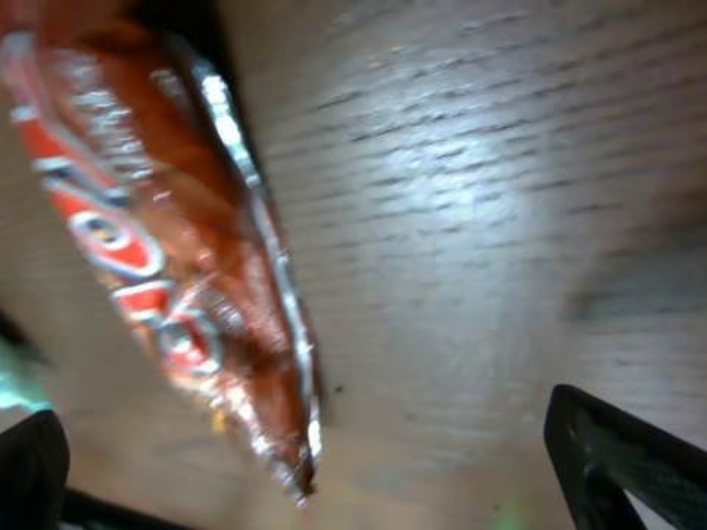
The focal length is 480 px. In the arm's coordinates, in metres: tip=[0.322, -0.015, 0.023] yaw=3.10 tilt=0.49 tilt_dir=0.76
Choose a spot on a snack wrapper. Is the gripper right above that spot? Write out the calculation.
Snack wrapper: pixel (125, 119)
Where the gripper would land: (343, 301)
Error right in the image ≈ -0.035 m
Error up in the image ≈ 0.053 m
Image right, in the arm's axes = (cos(yaw), sin(yaw)) = (cos(3.10), sin(3.10)) = (-0.999, 0.042)
Image up, in the arm's axes = (-sin(yaw), cos(yaw)) = (-0.042, -0.999)
Move = error right × image right + error up × image up = -0.035 × (-0.999, 0.042) + 0.053 × (-0.042, -0.999) = (0.033, -0.054) m
Target = tip + move = (0.322, -0.015) + (0.033, -0.054) = (0.355, -0.069) m
Distance to move = √(0.033² + (-0.054)²) = 0.063 m
Lined up (within 0.02 m)? 0.063 ≥ 0.02, so no
